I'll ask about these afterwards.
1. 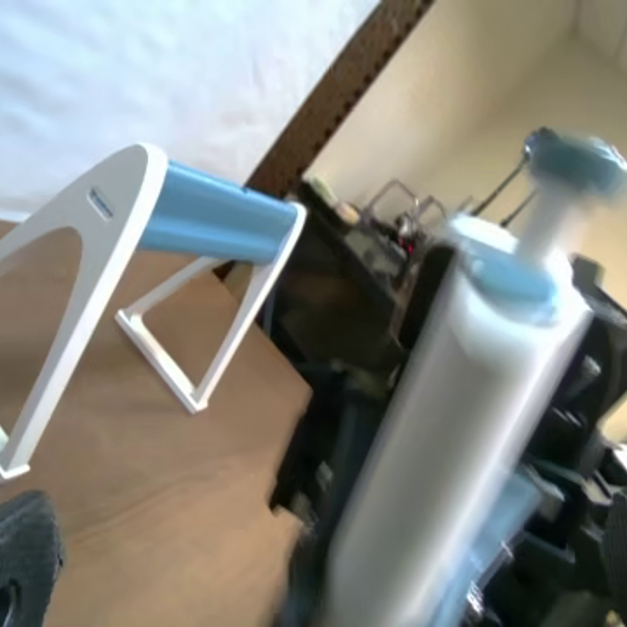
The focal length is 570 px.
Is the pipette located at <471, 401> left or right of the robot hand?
Right

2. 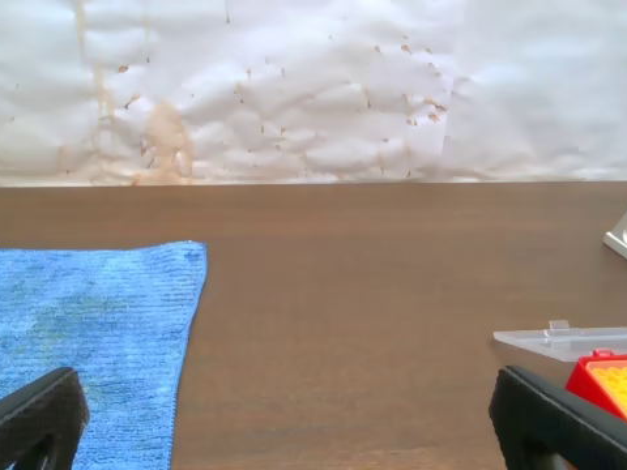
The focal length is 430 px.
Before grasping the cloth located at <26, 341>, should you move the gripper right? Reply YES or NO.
NO

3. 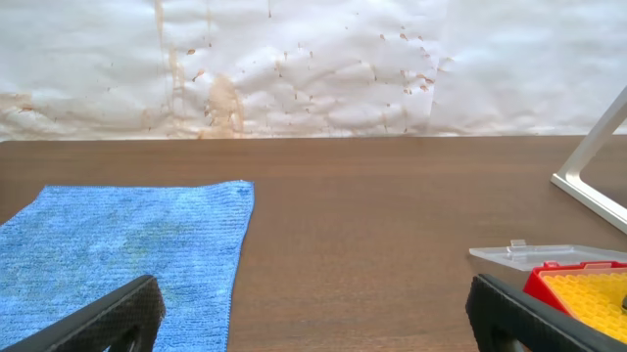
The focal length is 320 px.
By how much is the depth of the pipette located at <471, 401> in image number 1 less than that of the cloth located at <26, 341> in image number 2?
22.5 cm

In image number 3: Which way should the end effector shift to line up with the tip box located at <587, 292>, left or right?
Right

